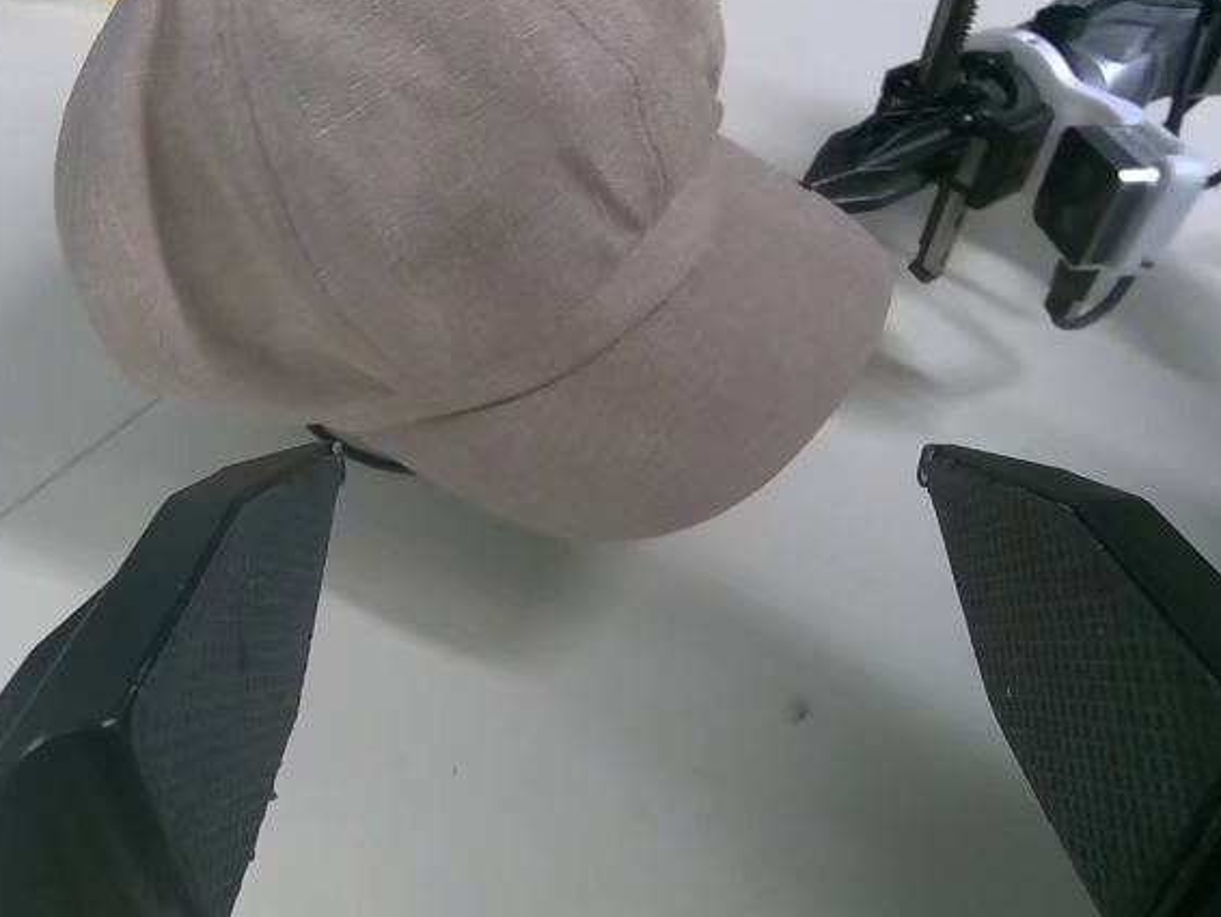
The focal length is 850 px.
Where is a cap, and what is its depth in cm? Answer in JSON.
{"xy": [404, 188], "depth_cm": 16.5}
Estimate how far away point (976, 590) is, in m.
0.093
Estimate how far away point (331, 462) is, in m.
0.101
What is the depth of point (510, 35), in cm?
16.4
